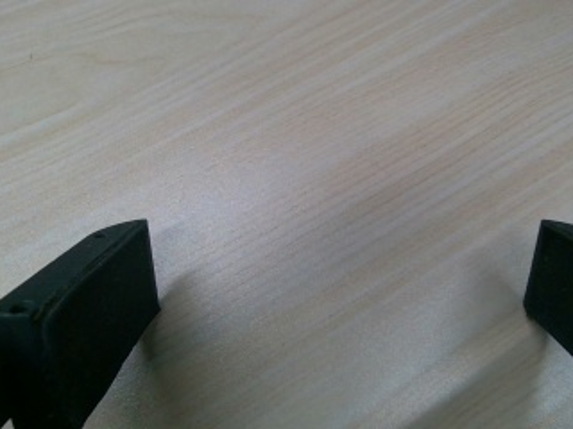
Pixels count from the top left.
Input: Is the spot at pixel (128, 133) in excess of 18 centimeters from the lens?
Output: No.
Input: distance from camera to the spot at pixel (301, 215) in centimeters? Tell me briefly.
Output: Maybe 11.2 centimeters.
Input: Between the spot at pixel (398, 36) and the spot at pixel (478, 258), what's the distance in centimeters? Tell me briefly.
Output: Around 8.6 centimeters, point to point.
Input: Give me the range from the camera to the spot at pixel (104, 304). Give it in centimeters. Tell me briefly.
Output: 7.1 centimeters, roughly.
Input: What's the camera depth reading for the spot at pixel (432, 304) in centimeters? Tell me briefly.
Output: Approximately 9.9 centimeters.
